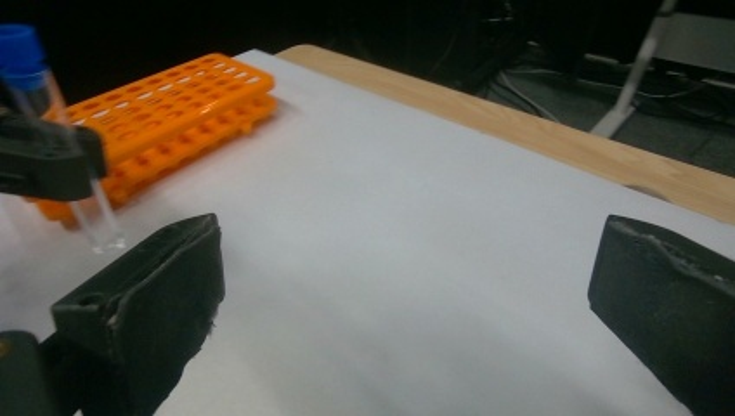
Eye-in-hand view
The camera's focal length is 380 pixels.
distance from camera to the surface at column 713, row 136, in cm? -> I'd say 138.0 cm.
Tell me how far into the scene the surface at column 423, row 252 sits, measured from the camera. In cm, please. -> 27.9 cm from the camera.
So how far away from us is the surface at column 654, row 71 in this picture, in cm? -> I'd estimate 168.9 cm.
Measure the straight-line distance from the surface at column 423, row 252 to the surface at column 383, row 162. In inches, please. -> The distance is about 4.5 in.
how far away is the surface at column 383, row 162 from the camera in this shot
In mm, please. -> I'd estimate 361 mm.
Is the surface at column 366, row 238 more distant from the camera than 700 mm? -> no
